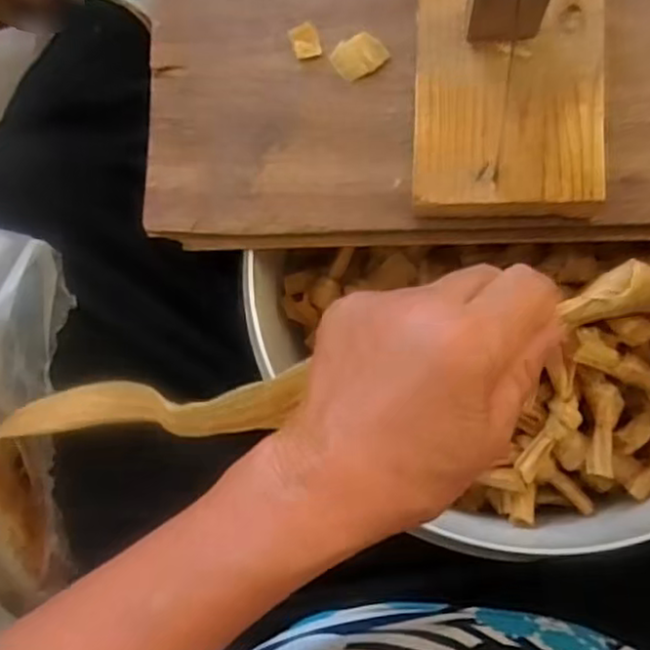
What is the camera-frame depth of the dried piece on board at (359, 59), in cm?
36.0
